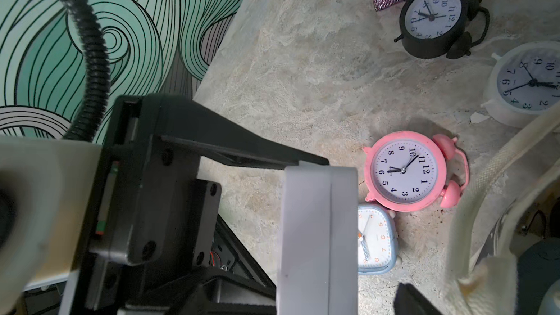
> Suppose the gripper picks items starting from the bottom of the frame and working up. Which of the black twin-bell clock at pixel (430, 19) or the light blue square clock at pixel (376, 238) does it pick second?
the black twin-bell clock
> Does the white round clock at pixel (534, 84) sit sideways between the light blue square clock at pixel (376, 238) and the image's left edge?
no
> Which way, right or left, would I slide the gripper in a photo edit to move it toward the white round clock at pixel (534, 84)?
right
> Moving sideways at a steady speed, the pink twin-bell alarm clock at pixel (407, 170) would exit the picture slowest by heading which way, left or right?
left
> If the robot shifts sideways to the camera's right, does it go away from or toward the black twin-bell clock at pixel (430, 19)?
toward
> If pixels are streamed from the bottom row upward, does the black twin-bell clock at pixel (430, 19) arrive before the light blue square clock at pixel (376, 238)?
no
